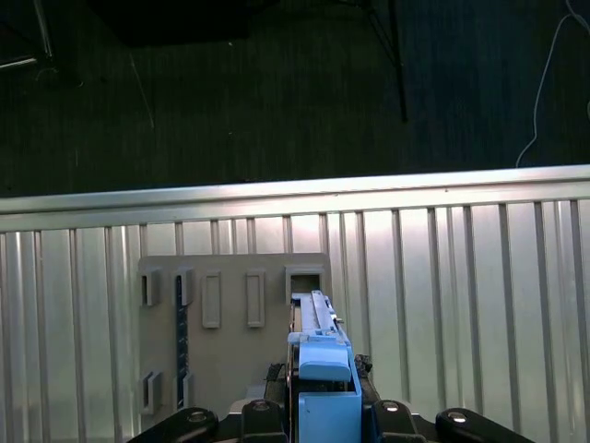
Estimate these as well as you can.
checking depth order, the disk near 321,361 or the fixture plate near 230,315 nearer the camera? Use a full sentence.
Of the two, the disk near 321,361 and the fixture plate near 230,315, the one nearest the camera is the disk.
If you measured from the camera, would pixel 191,331 or pixel 279,142 be closer? Use a full sentence.
Of the two, pixel 191,331 and pixel 279,142, the one nearest the camera is pixel 191,331.
Along the viewing direction, how far away is pixel 84,141? Use a full sentence.
The scene depth at pixel 84,141 is 1234 millimeters.
is pixel 536,166 closer than 3100 millimeters to the camera
Yes
